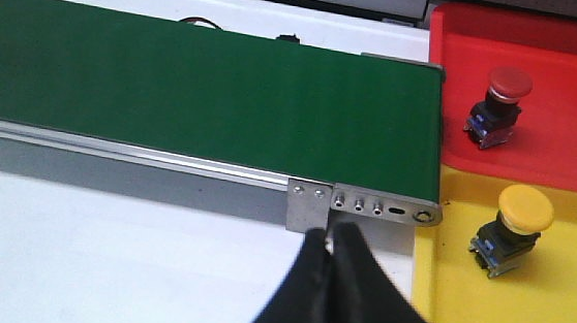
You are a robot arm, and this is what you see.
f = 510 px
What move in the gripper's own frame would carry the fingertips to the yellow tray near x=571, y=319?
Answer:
right: 17.7 cm, down: 19.8 cm and forward: 21.2 cm
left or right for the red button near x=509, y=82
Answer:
right
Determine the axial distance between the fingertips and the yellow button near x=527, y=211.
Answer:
about 21.4 cm
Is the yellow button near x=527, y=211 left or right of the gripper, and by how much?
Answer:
right: 13.4 cm
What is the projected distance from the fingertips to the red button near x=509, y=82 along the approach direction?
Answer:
about 33.3 cm
